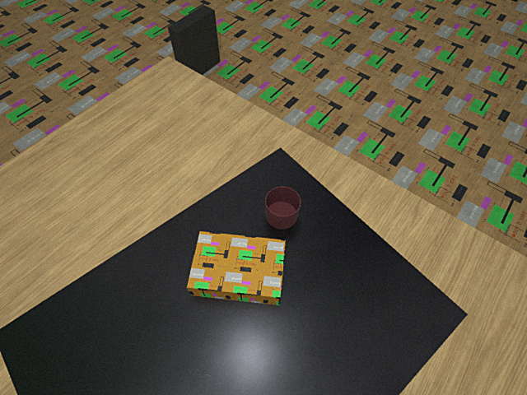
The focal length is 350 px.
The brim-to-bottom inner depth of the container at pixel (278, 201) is 4.5 centimeters.
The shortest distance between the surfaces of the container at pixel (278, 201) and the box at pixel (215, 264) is 3.7 centimeters.
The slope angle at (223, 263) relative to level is 0°.
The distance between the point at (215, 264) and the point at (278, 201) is 17.5 centimeters.
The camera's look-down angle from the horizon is 57°.
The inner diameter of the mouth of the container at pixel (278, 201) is 5.8 centimeters.
